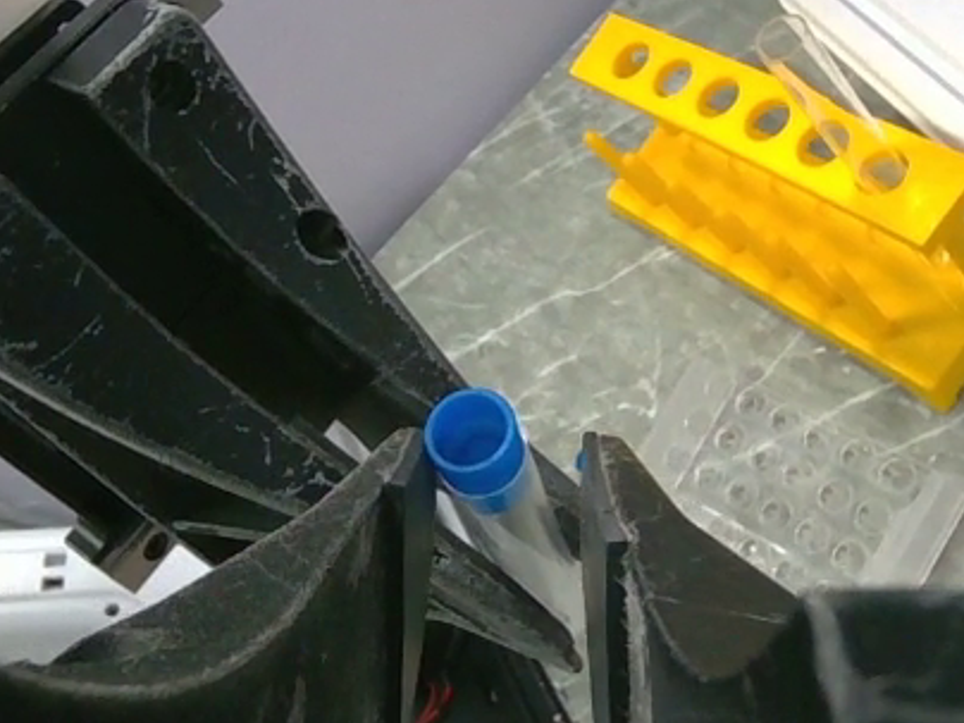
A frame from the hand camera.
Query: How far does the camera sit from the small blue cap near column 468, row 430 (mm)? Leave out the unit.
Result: 144
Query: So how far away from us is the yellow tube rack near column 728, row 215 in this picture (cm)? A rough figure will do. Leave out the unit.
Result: 54
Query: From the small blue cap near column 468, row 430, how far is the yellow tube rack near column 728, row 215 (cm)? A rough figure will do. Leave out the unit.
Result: 41
